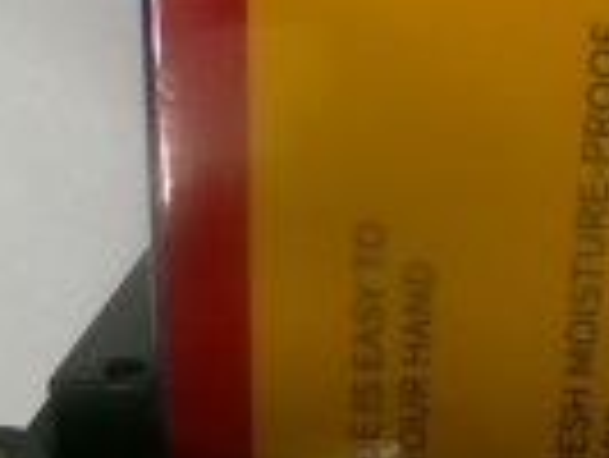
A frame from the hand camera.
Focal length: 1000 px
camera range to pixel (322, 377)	6.8 cm
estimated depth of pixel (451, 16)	6.0 cm
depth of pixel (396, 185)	6.3 cm
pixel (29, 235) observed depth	12.7 cm
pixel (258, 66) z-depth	6.3 cm
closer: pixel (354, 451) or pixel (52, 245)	pixel (354, 451)
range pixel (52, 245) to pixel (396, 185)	7.4 cm
